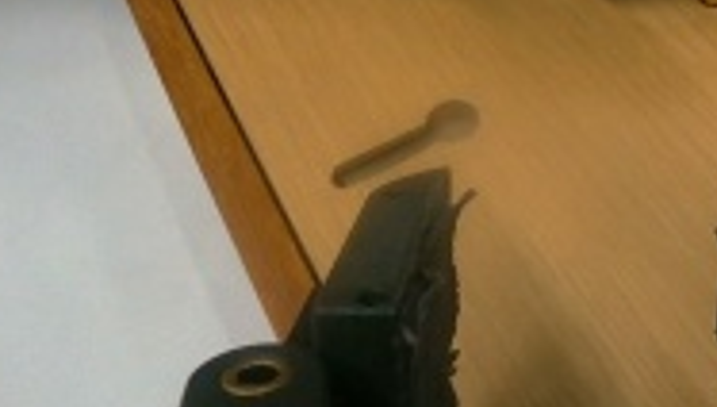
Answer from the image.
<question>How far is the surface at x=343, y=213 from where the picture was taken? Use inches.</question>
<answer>About 5.4 in.</answer>
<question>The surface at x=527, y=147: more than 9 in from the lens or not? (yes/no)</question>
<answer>No.</answer>
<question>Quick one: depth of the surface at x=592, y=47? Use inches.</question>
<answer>About 6.1 in.</answer>
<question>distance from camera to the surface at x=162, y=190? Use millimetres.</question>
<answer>About 184 mm.</answer>
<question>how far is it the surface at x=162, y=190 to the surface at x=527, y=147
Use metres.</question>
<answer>About 0.080 m.</answer>
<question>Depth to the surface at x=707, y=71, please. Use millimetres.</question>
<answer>About 146 mm.</answer>
